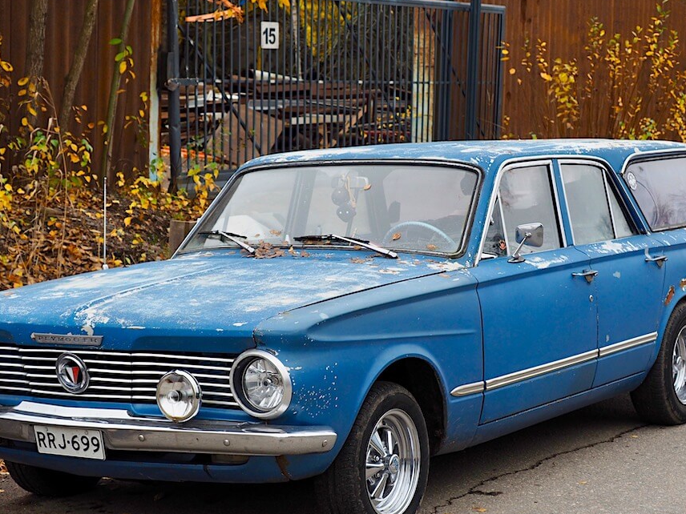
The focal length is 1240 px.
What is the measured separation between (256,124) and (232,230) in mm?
6324

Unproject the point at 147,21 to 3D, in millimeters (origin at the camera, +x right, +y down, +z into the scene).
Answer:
(-1836, -2211, 11657)

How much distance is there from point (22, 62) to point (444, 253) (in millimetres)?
6210

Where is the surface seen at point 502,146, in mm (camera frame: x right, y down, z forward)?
(820, -572, 6419)

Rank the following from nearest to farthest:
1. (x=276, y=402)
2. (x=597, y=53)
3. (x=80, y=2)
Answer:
(x=276, y=402)
(x=80, y=2)
(x=597, y=53)

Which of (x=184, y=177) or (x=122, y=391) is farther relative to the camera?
(x=184, y=177)

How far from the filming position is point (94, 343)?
4750 mm

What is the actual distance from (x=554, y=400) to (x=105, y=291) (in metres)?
2.26

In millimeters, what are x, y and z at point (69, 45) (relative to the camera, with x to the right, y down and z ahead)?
(-2424, -1878, 11019)

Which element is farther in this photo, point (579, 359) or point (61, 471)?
point (579, 359)

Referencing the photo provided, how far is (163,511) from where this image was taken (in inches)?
214

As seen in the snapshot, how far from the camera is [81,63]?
10.6 metres

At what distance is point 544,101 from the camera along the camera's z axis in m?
16.6

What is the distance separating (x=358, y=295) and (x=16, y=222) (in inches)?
198

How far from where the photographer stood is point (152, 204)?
440 inches

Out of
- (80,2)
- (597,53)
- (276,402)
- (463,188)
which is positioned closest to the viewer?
(276,402)

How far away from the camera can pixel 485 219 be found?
579cm

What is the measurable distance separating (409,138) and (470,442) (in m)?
9.27

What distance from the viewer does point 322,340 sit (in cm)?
460

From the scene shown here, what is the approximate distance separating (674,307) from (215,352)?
338cm

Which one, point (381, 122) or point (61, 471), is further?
point (381, 122)

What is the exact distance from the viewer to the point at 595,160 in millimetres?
6859

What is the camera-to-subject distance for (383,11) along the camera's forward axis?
45.5 feet
